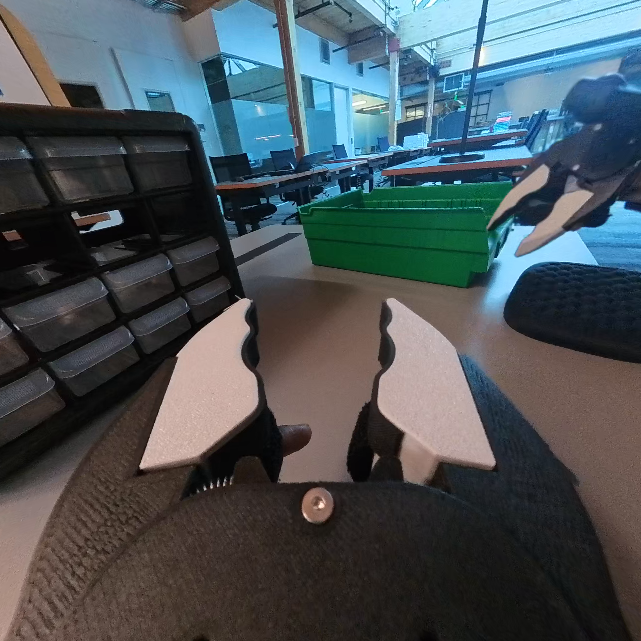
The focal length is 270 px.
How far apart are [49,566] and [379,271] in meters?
0.416

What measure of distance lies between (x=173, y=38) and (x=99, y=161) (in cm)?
615.1

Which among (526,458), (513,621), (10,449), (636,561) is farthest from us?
(10,449)

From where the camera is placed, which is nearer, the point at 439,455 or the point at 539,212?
the point at 439,455

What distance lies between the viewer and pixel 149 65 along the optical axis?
394.8cm

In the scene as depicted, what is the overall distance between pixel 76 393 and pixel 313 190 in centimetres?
388.0

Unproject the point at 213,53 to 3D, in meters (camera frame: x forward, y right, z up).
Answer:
(4.275, -1.706, 4.243)

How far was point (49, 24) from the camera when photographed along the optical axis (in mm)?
3051

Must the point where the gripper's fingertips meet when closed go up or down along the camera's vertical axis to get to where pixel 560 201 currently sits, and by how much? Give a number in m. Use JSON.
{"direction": "up", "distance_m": 0.131}

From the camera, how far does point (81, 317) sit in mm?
213

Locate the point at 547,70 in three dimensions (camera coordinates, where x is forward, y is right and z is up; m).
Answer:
(4.859, 4.105, 4.509)

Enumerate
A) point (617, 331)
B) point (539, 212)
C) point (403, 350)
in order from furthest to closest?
point (539, 212) > point (617, 331) > point (403, 350)

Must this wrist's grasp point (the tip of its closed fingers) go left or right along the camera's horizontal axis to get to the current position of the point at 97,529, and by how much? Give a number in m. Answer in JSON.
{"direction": "left", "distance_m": 0.040}

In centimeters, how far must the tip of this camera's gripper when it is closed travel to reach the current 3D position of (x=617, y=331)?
26.1

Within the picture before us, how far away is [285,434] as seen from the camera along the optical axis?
0.589 ft

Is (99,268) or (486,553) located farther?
(99,268)

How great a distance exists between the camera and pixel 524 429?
6.7 cm

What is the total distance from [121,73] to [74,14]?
583mm

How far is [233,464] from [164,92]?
5958 millimetres

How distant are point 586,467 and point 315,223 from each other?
0.407 meters

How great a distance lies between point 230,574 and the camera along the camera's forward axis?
4.1 cm

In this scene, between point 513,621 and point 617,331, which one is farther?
point 617,331

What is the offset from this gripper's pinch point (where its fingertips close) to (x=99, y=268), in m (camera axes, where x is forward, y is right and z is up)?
(0.074, -0.178, 0.032)

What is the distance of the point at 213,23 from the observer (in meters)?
4.065

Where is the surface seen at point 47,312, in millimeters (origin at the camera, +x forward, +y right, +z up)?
(189, -191, 5)

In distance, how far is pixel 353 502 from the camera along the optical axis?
0.050 m

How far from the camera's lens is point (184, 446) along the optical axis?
0.063 m
